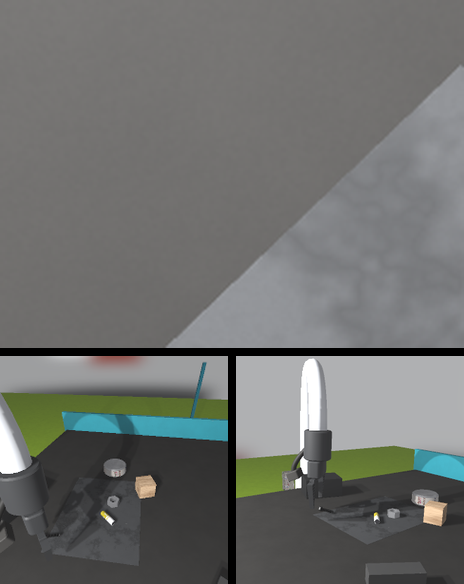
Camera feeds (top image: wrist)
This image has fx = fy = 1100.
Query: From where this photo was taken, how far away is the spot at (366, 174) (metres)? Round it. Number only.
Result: 0.12
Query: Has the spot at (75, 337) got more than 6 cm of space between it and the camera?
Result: Yes.
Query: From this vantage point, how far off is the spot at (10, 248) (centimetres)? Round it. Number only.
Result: 13
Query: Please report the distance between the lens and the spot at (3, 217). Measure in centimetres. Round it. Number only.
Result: 12
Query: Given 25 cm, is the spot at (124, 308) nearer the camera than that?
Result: Yes.
